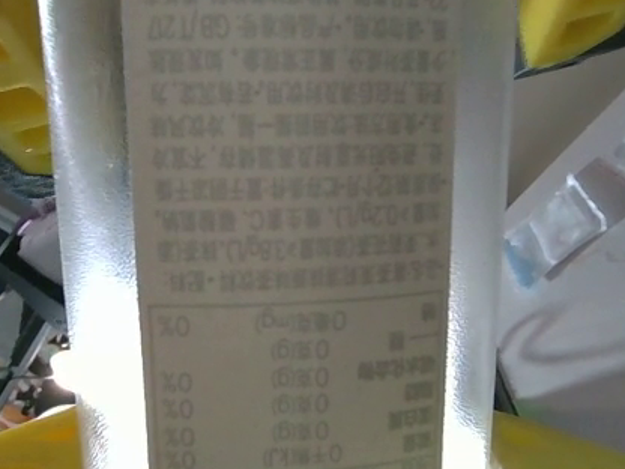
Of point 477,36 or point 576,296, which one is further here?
point 576,296

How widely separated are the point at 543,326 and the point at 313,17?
0.54m

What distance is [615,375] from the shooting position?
45.4 cm

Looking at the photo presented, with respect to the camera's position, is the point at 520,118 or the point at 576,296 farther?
the point at 520,118

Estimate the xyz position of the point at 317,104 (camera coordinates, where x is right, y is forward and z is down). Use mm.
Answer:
(1, 62, -14)

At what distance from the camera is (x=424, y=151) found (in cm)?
6.6

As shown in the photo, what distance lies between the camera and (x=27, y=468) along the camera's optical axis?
70mm

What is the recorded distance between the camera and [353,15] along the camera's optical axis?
61 millimetres

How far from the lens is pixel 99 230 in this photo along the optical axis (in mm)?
64

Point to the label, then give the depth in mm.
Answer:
(286, 314), 64 mm

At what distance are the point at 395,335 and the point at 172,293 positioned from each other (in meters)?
0.03

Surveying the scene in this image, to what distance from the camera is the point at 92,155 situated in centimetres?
6.3

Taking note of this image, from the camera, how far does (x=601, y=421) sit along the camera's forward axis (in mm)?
443

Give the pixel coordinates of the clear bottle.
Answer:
(271, 44)

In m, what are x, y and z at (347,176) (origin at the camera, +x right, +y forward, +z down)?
(0.004, 0.063, -0.006)

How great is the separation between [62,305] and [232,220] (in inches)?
16.76

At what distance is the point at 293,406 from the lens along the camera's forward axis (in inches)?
2.56

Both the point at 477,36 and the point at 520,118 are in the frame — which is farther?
the point at 520,118
